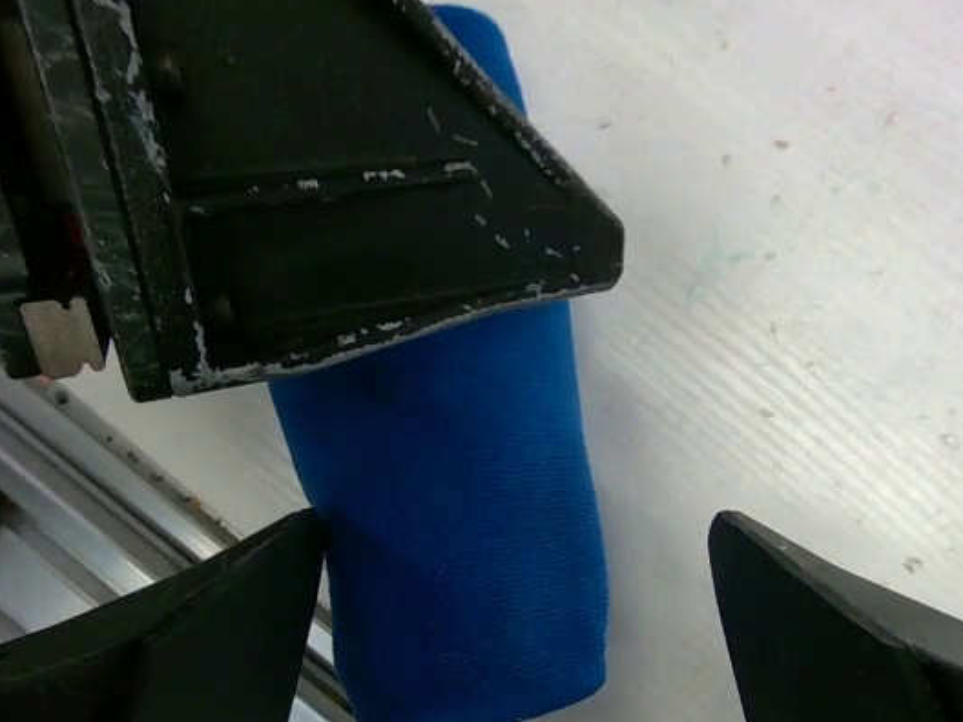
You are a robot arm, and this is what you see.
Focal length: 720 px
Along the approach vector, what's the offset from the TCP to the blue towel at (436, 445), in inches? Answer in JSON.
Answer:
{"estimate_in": 0.4}
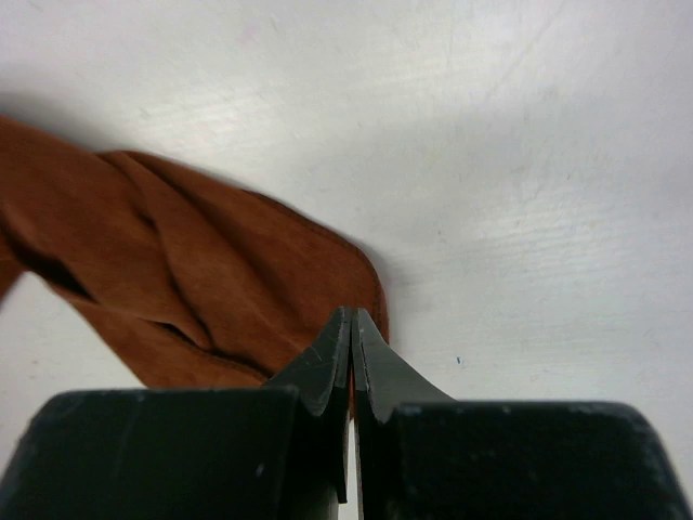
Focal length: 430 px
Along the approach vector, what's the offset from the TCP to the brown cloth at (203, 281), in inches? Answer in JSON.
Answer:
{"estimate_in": 2.5}
